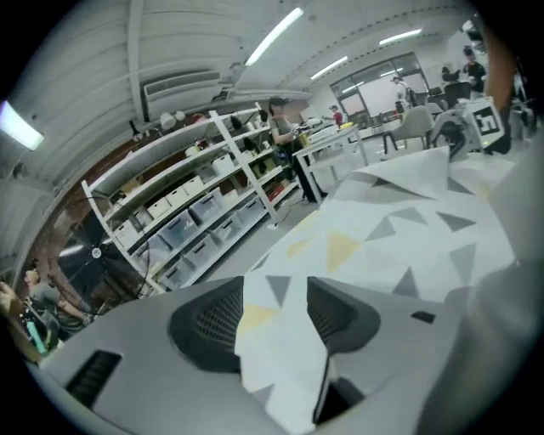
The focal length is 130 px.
<question>Could you estimate how far the surface at [212, 151] is from the camera in m? Tell me briefly.</question>
<answer>The depth is 1.68 m.</answer>
<question>Which of the surface at [226, 124] and the surface at [369, 126] is the camera farther from? Tell me briefly.</question>
<answer>Farther: the surface at [369, 126]</answer>
<question>What depth would a depth sensor at the camera report for the surface at [245, 196] in m? Tell me briefly.</question>
<answer>It's about 1.94 m away.</answer>
<question>Farther one, the surface at [209, 167] or the surface at [281, 121]? Tell me briefly.</question>
<answer>The surface at [209, 167], it's more distant.</answer>
<question>Give me the range from the camera to the surface at [212, 240]. (in m) Tell me briefly.</question>
<answer>About 1.61 m from the camera.</answer>
